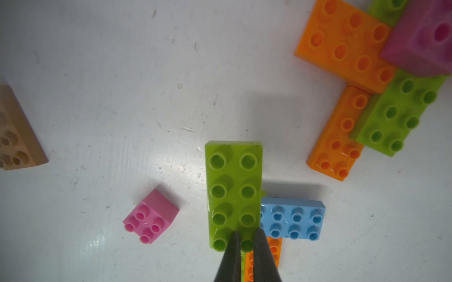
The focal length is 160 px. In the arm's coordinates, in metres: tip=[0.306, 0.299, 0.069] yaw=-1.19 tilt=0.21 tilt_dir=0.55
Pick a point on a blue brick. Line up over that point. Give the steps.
Blue brick: pixel (292, 221)
Spot straight below the gripper: (238, 235)
Offset right in the picture ≈ 0.046 m
Offset up in the picture ≈ -0.019 m, after correcting for the viewing angle (in raw pixels, the point is above the landing spot)
Picture right, in the arm's axes = (cos(yaw), sin(yaw)) = (cos(-1.19), sin(-1.19)) = (0.372, -0.928)
Picture up, in the arm's axes = (-sin(yaw), cos(yaw)) = (0.928, 0.372)
Move = offset right * picture right + offset up * picture up = 0.046 * (0.372, -0.928) + (-0.019) * (0.928, 0.372) = (-0.001, -0.050) m
Goal = tip + move = (0.306, 0.299) + (-0.001, -0.050) = (0.305, 0.249) m
Length of the move = sqrt((-0.001)^2 + (-0.050)^2) = 0.050 m
Lined up before moving (within 0.02 m)? 0.050 >= 0.02, so no
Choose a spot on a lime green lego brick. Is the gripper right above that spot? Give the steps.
Lime green lego brick: pixel (233, 193)
Spot straight below the gripper: (238, 235)
Offset right in the picture ≈ -0.003 m
Offset up in the picture ≈ 0.028 m
Picture right, in the arm's axes = (cos(yaw), sin(yaw)) = (cos(-1.19), sin(-1.19)) = (0.372, -0.928)
Picture up, in the arm's axes = (-sin(yaw), cos(yaw)) = (0.928, 0.372)
Move = offset right * picture right + offset up * picture up = -0.003 * (0.372, -0.928) + 0.028 * (0.928, 0.372) = (0.025, 0.013) m
Goal = tip + move = (0.306, 0.299) + (0.025, 0.013) = (0.331, 0.312) m
Length of the move = sqrt(0.025^2 + 0.013^2) = 0.028 m
Lined up (within 0.02 m)? 0.028 >= 0.02, so no
